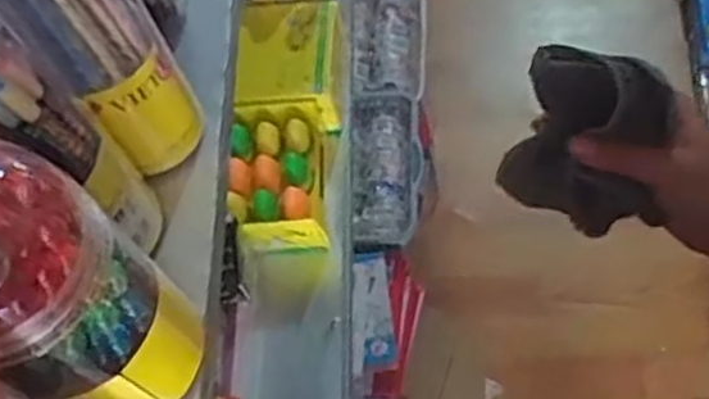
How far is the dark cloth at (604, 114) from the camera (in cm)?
46.4
